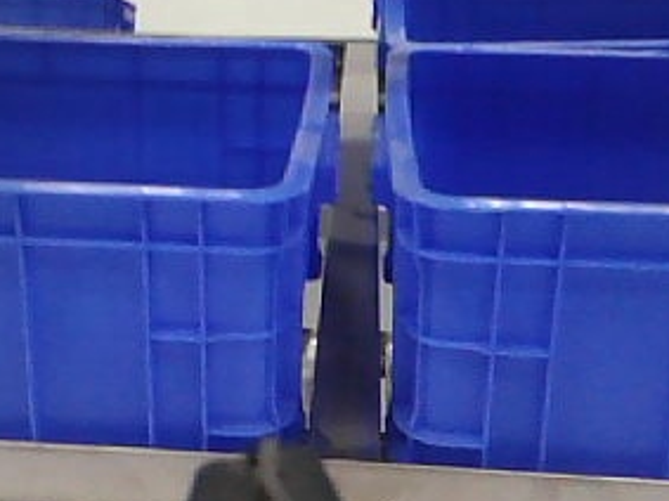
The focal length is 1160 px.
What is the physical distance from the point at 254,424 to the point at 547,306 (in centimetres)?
16.1

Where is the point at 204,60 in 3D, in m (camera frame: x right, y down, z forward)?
(-0.094, -0.137, 0.832)

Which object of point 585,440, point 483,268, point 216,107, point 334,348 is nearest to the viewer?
point 483,268

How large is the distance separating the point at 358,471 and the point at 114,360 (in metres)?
0.137

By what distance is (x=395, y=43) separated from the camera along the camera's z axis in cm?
86.1

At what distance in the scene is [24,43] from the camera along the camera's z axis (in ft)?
2.729

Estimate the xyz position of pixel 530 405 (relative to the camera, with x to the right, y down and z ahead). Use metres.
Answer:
(0.097, 0.077, 0.593)

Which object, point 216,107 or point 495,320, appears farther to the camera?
point 216,107

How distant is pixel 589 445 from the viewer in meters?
0.601

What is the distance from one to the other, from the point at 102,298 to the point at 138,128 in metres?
0.295

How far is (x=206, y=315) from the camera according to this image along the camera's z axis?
1.905ft

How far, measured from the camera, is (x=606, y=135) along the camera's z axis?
842 mm

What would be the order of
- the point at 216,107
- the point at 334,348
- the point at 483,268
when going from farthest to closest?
1. the point at 216,107
2. the point at 334,348
3. the point at 483,268

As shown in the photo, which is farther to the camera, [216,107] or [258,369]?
[216,107]

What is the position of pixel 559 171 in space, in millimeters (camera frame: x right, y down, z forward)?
(160, -57, 852)

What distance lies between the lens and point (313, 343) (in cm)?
71.9

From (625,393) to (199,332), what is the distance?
8.32 inches

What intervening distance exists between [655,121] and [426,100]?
15.9 centimetres

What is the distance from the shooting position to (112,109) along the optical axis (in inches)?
33.31

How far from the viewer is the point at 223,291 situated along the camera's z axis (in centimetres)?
57.5

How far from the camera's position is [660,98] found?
832 mm

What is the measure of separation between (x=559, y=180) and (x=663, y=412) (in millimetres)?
293
